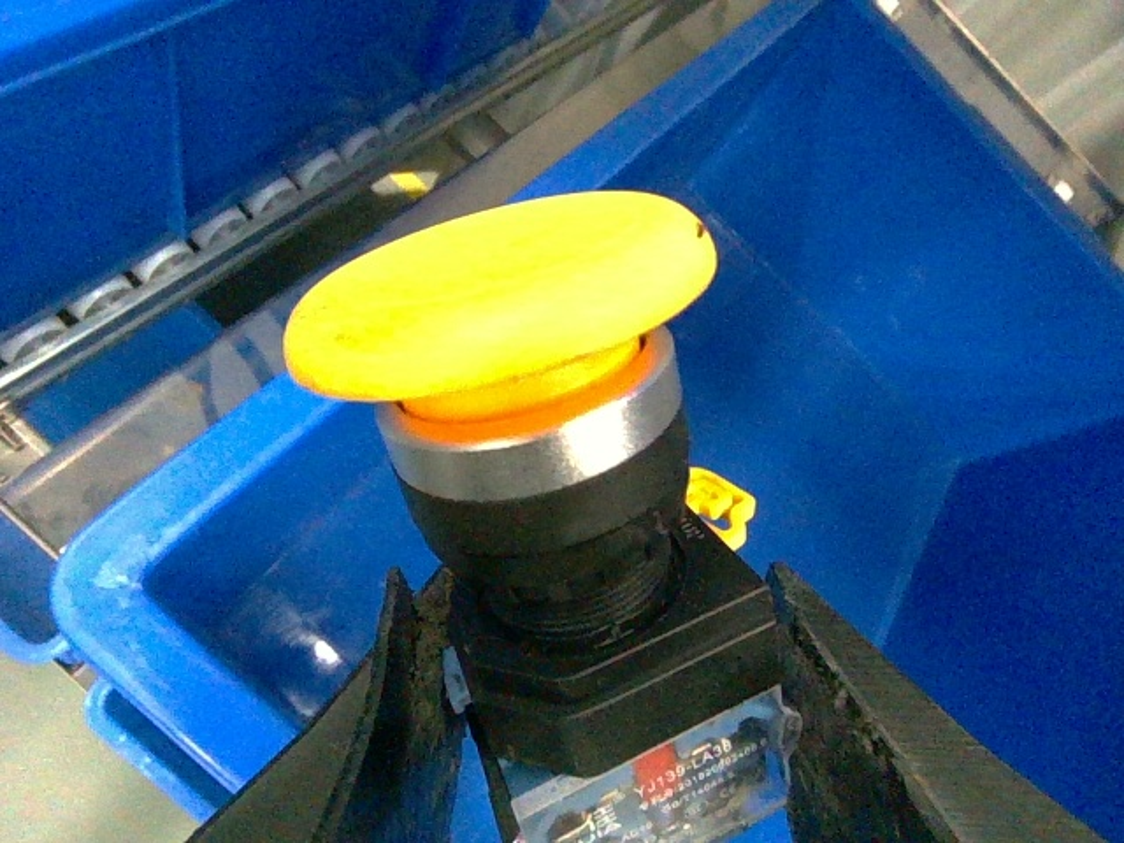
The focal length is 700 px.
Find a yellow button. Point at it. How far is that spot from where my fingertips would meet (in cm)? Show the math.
Where the fingertips would meet: pixel (617, 587), depth ~ 10.0 cm
Yellow button: pixel (485, 299), depth ~ 6.4 cm
Ahead = object depth - fingertip depth = 6.4 - 10.0 = -3.6 cm
Right of the fingertips ~ -1.5 cm
Down from the fingertips ~ -3.4 cm
Distance = sqrt(ahead**2 + right**2 + down**2) = sqrt((-3.6)**2 + (-1.5)**2 + (-3.4)**2) = 5.2 cm
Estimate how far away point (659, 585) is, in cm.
8.2
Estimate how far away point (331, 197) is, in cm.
45.3
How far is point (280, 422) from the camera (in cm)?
19.5
